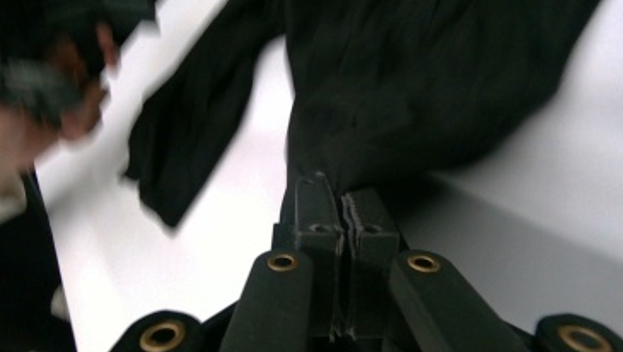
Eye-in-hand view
Prompt: What's the distance to the black fabric at (408, 98) from the camera position? In inches, please. A rough figure will do. Just the number.
Response: 7

Prompt: Point (405, 110) vs point (40, 7), which is nearer the lens?
Response: point (405, 110)

Prompt: What depth does the camera see point (195, 313) at? In inches, please. A rough figure will do. Just the number.
Response: 8

Prompt: Please estimate how far point (161, 5) lies from point (405, 110). In inches, please. A rough figure will do. Just the number.
Response: 19

